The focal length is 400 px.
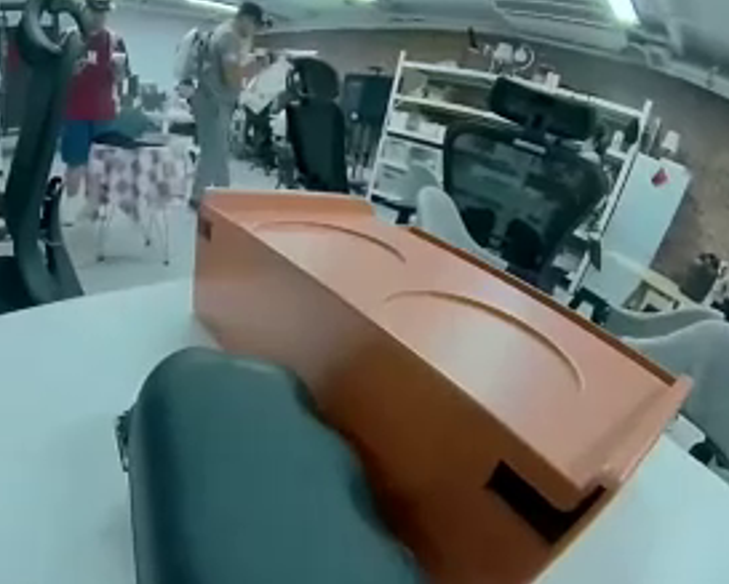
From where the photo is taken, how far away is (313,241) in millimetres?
226

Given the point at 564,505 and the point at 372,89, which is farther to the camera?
the point at 372,89

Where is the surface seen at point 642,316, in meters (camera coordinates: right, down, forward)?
(0.898, 0.034, 1.223)

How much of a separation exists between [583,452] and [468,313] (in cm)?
9.0

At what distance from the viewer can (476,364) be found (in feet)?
0.440

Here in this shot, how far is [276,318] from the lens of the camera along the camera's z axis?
179 mm

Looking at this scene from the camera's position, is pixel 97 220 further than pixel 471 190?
Yes

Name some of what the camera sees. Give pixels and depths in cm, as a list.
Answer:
- orange box [433, 361]: 11.9 cm

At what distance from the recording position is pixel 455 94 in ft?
15.594

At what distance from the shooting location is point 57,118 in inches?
25.52

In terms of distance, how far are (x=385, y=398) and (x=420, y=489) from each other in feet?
0.105

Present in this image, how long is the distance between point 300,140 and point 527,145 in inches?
36.25

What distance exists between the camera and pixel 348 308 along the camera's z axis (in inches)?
5.63

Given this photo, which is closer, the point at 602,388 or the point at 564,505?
the point at 564,505

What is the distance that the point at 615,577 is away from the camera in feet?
0.476

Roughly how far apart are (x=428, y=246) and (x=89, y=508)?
24.5 cm

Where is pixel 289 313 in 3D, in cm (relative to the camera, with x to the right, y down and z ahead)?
(-3.2, 0.8, 17.0)

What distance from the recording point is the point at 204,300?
0.791ft
